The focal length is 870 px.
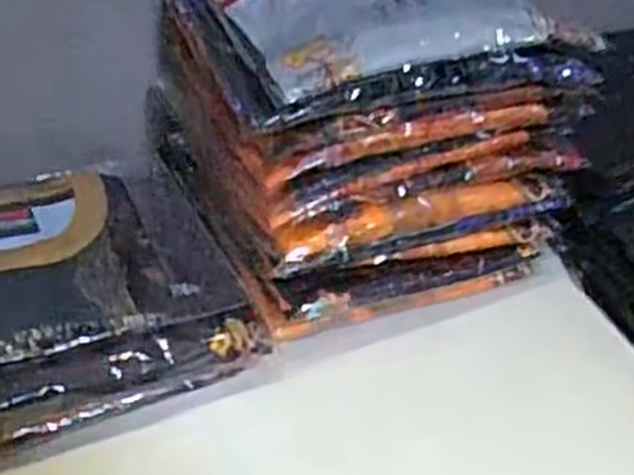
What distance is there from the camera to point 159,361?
56.6 centimetres

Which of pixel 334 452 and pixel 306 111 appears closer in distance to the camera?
pixel 306 111

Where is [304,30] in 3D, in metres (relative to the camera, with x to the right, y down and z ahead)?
(-0.008, -0.129, 0.543)

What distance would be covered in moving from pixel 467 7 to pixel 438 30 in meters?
0.031

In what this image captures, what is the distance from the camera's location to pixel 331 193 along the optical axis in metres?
0.568

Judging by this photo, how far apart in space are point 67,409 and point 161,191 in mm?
201

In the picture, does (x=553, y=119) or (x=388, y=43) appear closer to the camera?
(x=388, y=43)

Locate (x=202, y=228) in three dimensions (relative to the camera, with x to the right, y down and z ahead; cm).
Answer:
(-8.3, -0.7, 63.8)

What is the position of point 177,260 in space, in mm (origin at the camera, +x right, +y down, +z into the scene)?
(-98, 16, 612)

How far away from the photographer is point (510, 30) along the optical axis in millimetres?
545

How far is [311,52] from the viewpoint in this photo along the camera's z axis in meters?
0.524

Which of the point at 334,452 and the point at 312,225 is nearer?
the point at 312,225

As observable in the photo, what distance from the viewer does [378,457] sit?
628 millimetres

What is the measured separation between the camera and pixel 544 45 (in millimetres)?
564

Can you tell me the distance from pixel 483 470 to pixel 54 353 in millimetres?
300

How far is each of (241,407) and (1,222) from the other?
0.703 feet

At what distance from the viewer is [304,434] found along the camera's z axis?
633 millimetres

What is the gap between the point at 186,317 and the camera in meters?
0.587

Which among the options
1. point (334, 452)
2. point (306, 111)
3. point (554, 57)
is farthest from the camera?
point (334, 452)

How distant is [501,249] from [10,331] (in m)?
0.355

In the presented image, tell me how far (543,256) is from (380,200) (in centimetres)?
17.7

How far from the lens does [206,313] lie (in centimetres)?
59.3

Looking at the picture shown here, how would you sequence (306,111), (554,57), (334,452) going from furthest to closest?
1. (334,452)
2. (554,57)
3. (306,111)
